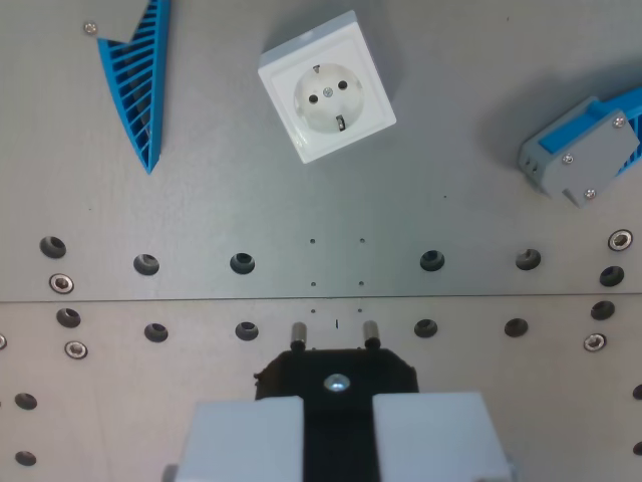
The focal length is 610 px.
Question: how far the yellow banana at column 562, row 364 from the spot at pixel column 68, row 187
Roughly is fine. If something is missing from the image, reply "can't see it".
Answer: can't see it

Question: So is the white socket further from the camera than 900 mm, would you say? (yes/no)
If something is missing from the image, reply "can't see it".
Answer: no

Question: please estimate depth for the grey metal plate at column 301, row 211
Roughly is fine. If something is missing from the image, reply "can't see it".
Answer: It's about 427 mm away.

